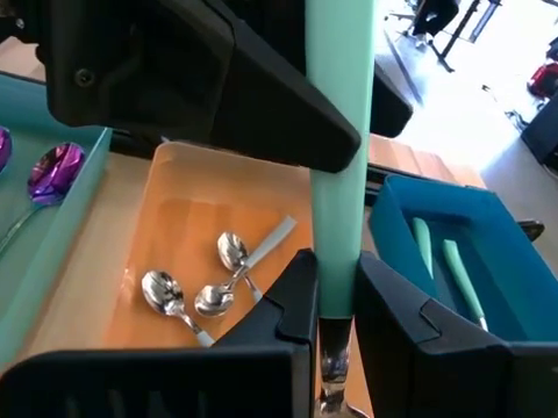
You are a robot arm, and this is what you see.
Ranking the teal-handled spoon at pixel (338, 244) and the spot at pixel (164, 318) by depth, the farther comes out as the spot at pixel (164, 318).
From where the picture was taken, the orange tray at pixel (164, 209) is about 15.8in away.
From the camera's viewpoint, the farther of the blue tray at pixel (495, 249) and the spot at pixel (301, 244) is the blue tray at pixel (495, 249).
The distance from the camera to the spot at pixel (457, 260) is 17.7in.
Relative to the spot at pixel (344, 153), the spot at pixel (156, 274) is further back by 9.6in.
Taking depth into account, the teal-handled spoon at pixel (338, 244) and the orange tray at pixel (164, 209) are 13.1in apart.
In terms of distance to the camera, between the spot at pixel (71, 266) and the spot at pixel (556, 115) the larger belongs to the spot at pixel (556, 115).
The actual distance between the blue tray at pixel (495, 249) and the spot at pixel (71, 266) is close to 19.7in.
